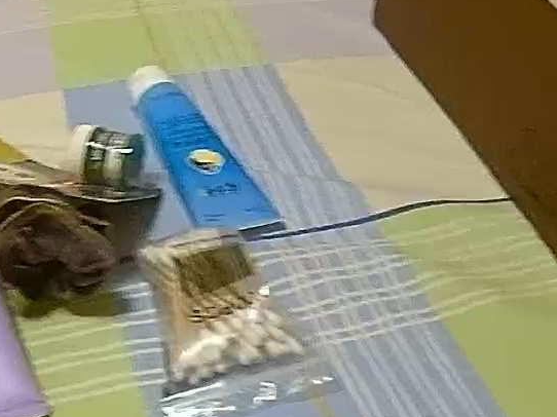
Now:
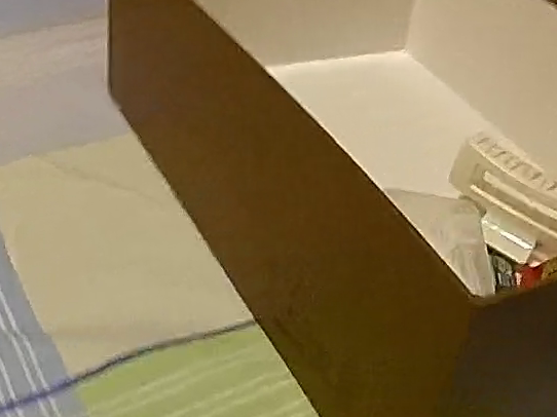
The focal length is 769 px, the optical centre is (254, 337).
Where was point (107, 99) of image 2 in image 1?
[369, 25]
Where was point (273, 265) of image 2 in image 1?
[535, 148]
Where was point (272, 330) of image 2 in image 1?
[524, 201]
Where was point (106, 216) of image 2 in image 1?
[383, 109]
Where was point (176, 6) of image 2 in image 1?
out of view
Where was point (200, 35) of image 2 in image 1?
out of view
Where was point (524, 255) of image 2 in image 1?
out of view
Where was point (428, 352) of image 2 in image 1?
out of view
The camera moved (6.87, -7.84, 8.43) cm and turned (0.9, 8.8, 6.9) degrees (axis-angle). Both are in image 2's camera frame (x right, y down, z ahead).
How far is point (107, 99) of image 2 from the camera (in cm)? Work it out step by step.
In image 1: (369, 25)
Lens distortion: too large to triangulate
Estimated depth: about 46.9 cm
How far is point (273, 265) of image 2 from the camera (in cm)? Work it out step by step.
In image 1: (535, 148)
Lens distortion: too large to triangulate
Estimated depth: about 31.6 cm
